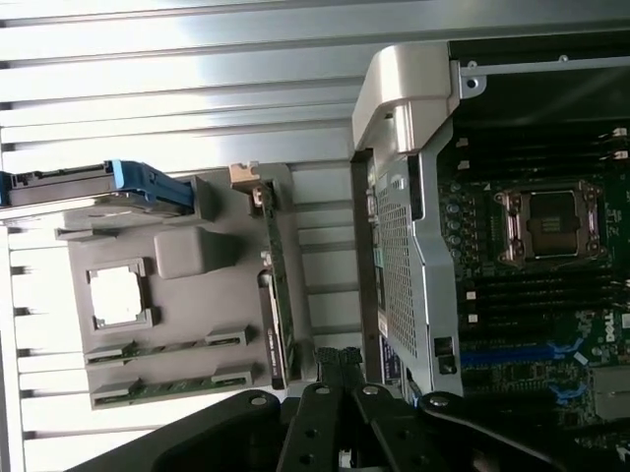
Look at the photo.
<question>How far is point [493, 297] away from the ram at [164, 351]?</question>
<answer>Going straight from point [493, 297] to the ram at [164, 351] covers 30.2 cm.</answer>
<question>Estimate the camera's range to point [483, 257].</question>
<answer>The z-distance from the camera to point [483, 257] is 35.0 cm.</answer>
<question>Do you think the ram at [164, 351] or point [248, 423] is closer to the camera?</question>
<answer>Depth-wise, of the ram at [164, 351] and point [248, 423], the nearer is point [248, 423].</answer>
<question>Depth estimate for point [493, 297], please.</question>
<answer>From where the picture was taken, point [493, 297] is about 35.3 cm away.</answer>
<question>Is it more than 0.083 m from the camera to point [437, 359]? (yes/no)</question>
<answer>Yes.</answer>
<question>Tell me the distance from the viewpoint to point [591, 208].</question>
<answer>The estimated depth of point [591, 208] from the camera is 35.3 cm.</answer>
